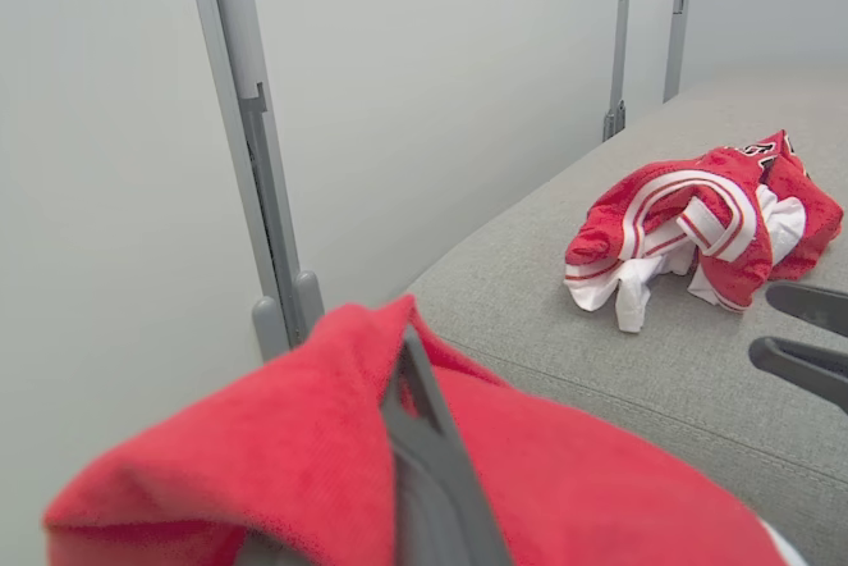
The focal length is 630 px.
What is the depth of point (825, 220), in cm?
45.7
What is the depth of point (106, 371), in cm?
66.3
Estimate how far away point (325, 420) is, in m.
0.078
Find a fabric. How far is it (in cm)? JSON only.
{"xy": [729, 208], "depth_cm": 41.7}
